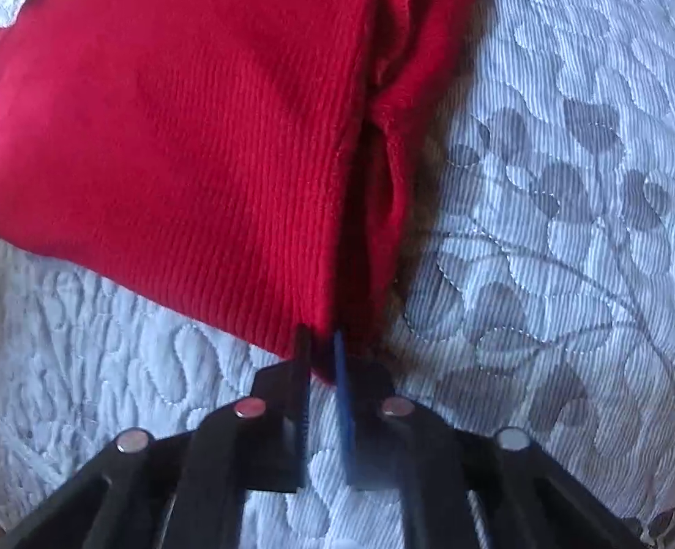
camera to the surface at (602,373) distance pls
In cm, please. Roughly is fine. About 10 centimetres.
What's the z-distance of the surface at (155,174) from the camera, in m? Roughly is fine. About 0.15 metres.
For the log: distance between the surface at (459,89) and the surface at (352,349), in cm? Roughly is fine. About 11 centimetres.
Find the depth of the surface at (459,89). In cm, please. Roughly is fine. About 13 centimetres.
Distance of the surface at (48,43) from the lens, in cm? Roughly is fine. About 20 centimetres.
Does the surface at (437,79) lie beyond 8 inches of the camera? No.
